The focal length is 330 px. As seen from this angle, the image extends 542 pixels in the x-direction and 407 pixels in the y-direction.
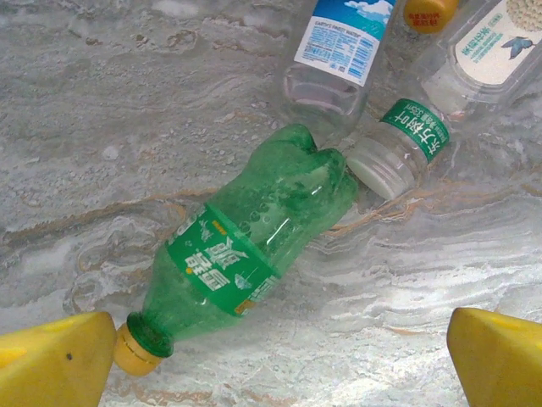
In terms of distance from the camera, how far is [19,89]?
23.1 cm

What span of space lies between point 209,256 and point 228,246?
0.033 ft

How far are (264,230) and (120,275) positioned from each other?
0.384ft

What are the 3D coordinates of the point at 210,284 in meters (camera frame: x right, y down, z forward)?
(-0.031, 0.038, 0.159)

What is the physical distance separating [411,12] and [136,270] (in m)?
0.242

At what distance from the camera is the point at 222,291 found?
16.0cm

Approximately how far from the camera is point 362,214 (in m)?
0.224

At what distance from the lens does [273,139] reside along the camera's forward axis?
0.181m

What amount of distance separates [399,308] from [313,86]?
0.494 feet

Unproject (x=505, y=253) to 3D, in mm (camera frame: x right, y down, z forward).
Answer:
(155, 34, 222)

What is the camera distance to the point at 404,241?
223mm

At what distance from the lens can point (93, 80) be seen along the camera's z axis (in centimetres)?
23.2

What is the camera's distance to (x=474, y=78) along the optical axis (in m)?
0.174

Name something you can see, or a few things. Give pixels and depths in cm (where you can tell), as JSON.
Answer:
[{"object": "clear bottle", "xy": [398, 144]}, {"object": "cap", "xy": [135, 348], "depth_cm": 17.1}, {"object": "green bottle", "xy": [246, 246], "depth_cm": 16.1}]

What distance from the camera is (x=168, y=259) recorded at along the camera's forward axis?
0.166 metres
